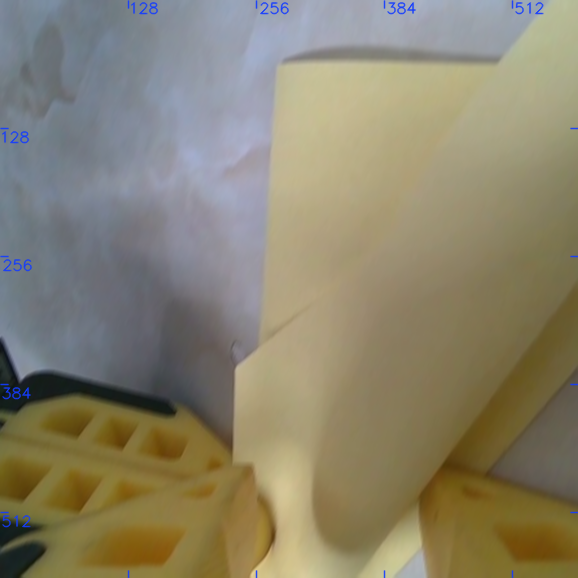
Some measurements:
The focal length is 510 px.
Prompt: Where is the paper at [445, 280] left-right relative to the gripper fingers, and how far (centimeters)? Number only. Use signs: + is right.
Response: 1.4

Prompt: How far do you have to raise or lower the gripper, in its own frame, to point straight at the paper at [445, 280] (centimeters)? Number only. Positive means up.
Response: 4.3

